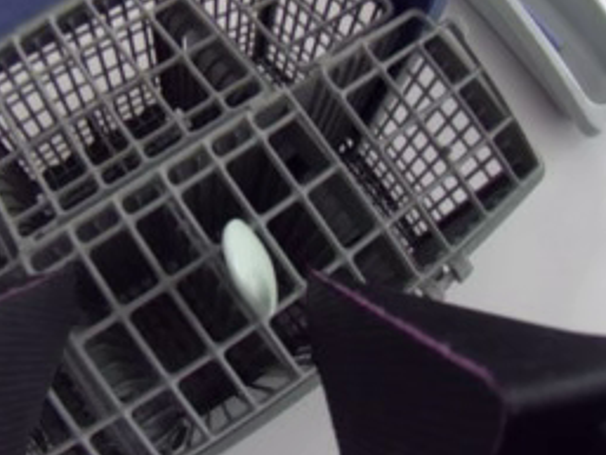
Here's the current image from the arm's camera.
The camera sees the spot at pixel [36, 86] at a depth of 147 millimetres.
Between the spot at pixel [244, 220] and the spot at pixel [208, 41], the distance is 60 millimetres.
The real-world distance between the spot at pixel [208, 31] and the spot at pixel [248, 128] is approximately 39 millimetres.
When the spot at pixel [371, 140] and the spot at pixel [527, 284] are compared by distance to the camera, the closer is the spot at pixel [371, 140].
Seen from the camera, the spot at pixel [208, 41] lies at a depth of 161 millimetres.
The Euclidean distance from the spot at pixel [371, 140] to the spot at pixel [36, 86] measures 106 millimetres.
